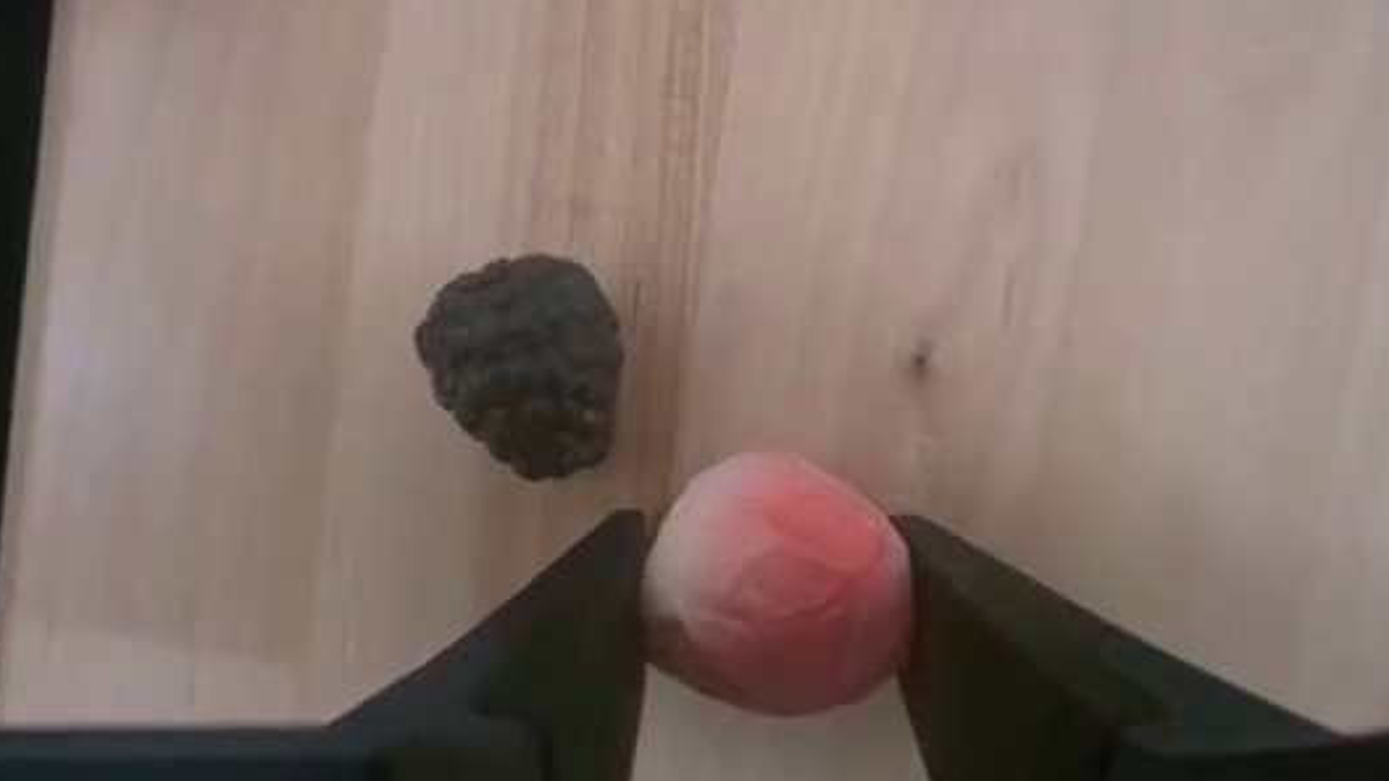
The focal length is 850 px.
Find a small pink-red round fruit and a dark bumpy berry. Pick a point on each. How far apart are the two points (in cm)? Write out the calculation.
Small pink-red round fruit: pixel (777, 585), depth: about 8.4 cm
Dark bumpy berry: pixel (527, 364), depth: about 9.1 cm
Difference in the image plane: about 3.4 cm
Depth difference = 9.1 - 8.4 = 0.7 cm
Total distance = sqrt(difference in the image plane^2 + depth difference^2) = sqrt(3.4^2 + 0.7^2) = 3.5 cm
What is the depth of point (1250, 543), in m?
0.104
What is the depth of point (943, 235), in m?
0.106
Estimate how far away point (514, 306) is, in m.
0.092
